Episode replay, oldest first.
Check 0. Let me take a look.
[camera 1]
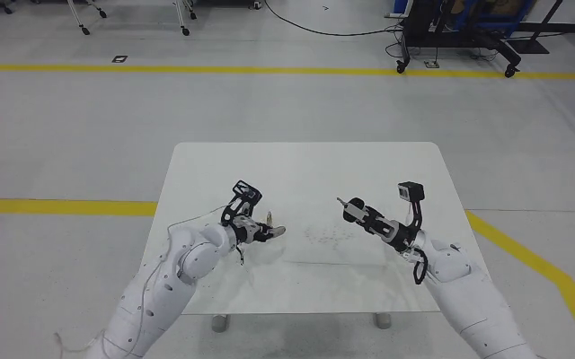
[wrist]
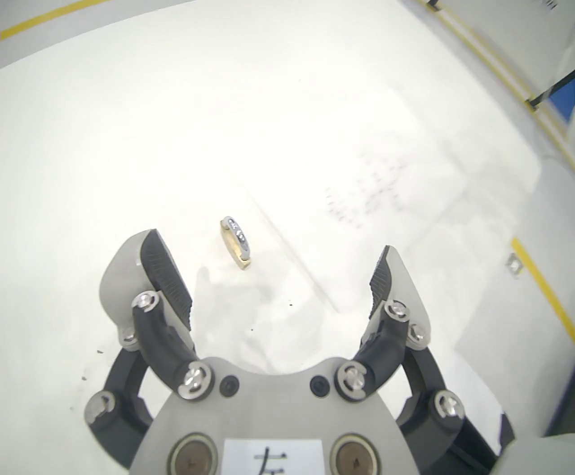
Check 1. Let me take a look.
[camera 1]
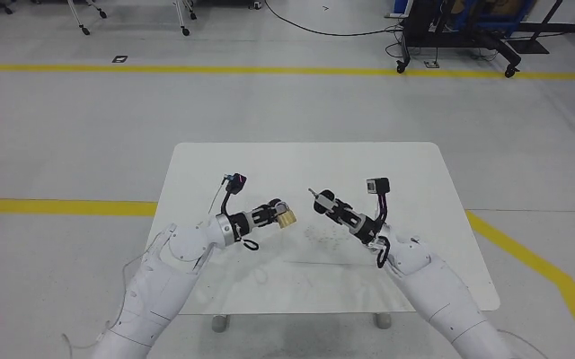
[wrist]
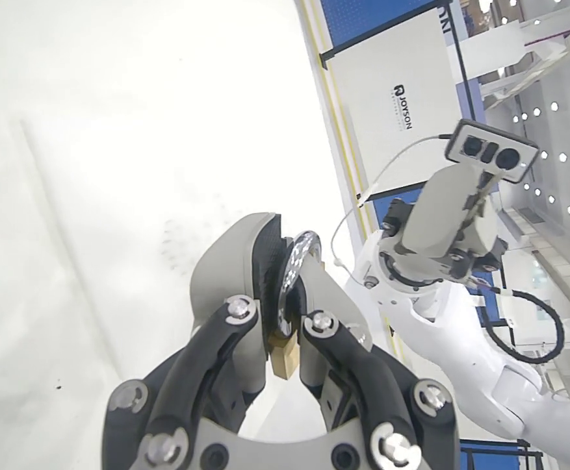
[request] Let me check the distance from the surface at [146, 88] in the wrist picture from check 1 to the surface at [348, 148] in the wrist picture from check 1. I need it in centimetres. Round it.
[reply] It comes to 319 cm.
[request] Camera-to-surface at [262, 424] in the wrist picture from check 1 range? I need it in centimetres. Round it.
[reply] The depth is 35 cm.
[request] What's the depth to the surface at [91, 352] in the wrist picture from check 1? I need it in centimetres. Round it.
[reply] It's about 20 cm away.
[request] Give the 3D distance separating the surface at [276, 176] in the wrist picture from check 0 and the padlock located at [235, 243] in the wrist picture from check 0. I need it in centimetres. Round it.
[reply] Close to 10 cm.
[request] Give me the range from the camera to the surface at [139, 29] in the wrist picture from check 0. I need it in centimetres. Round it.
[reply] Close to 26 cm.
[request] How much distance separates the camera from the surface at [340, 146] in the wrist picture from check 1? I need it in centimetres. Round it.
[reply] Roughly 316 cm from the viewpoint.
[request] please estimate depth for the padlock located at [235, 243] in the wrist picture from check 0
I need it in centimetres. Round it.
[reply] 20 cm.
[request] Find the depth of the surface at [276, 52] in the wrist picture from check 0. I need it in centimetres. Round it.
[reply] It's about 30 cm away.
